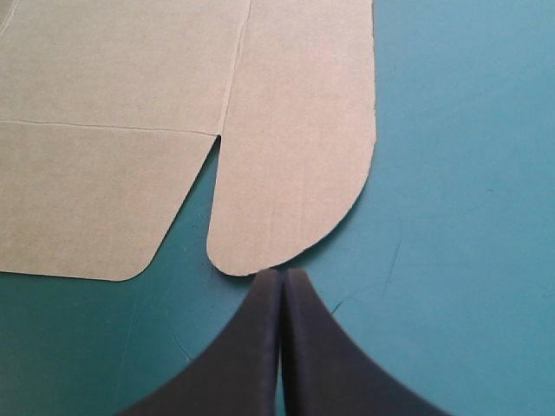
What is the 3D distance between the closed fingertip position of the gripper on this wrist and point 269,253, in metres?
0.110

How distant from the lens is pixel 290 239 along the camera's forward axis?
0.771ft

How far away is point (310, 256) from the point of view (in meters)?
0.231

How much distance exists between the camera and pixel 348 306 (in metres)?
0.218

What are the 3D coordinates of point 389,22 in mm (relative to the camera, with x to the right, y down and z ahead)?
(79, -116, 303)

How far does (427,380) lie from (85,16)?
12.78 inches

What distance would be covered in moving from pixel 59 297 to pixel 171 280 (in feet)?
0.198

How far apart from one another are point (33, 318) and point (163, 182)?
9.8 centimetres

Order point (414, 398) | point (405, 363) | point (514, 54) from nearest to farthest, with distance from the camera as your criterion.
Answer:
point (414, 398) < point (405, 363) < point (514, 54)

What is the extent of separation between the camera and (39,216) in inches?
9.84

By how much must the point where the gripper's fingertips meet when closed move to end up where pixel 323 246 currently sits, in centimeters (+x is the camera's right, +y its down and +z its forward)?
(2.4, 0.0, 11.1)

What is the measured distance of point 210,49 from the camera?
299 millimetres

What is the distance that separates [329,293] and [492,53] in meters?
0.194

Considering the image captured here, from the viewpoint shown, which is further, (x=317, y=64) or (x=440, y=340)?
(x=317, y=64)

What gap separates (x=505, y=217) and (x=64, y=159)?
259 millimetres

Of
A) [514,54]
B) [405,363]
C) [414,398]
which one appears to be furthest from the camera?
[514,54]

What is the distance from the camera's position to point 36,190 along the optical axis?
0.844 feet

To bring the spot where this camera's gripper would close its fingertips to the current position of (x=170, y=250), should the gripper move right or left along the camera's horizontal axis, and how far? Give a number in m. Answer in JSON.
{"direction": "left", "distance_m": 0.060}

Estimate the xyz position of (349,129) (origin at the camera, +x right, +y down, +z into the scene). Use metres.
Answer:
(0.045, -0.036, 0.264)

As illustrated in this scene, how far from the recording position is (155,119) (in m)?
0.275

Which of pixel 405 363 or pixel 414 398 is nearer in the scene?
pixel 414 398

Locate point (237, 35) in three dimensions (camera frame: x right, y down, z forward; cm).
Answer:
(-2.8, -10.7, 30.3)

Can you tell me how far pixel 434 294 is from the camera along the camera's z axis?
0.218m

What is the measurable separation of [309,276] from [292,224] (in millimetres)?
30

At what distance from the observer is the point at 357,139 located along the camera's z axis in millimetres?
260

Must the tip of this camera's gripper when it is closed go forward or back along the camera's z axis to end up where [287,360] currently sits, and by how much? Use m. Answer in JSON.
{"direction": "back", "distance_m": 0.025}
